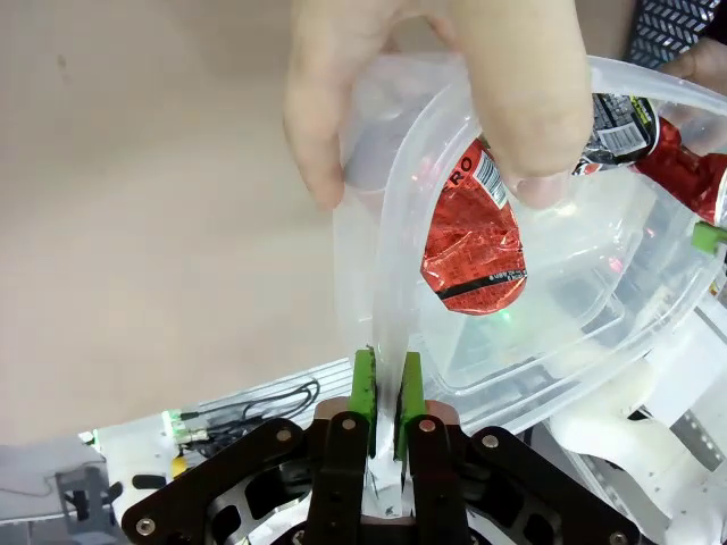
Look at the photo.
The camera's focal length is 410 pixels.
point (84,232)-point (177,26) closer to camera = Point (177,26)
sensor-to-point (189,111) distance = 0.265 metres
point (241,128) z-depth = 0.292 metres
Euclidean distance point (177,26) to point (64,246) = 0.201 metres
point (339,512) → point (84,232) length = 0.318 metres
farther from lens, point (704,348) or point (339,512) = Point (704,348)
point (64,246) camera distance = 0.282 metres
